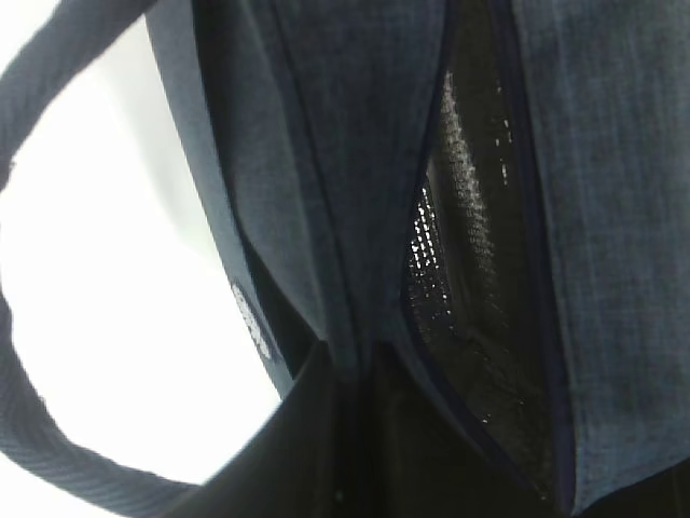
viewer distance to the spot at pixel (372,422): 88 millimetres.
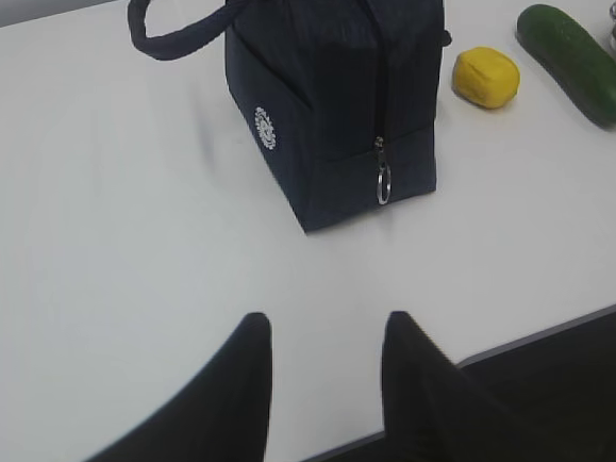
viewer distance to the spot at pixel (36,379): 403 millimetres.
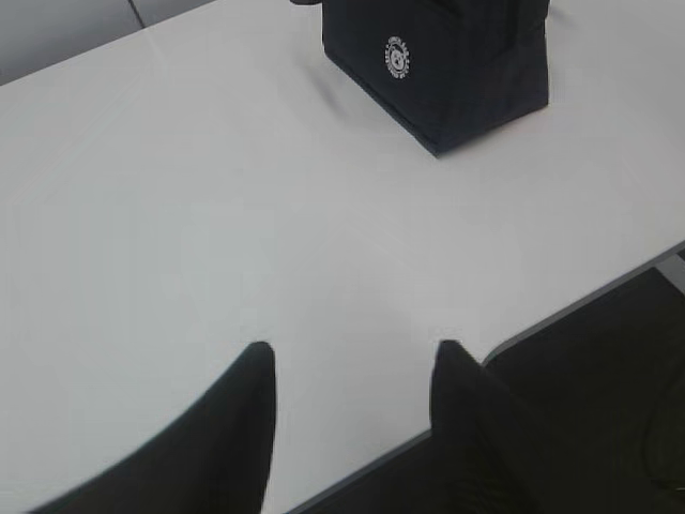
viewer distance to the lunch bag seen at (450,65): 402 millimetres.
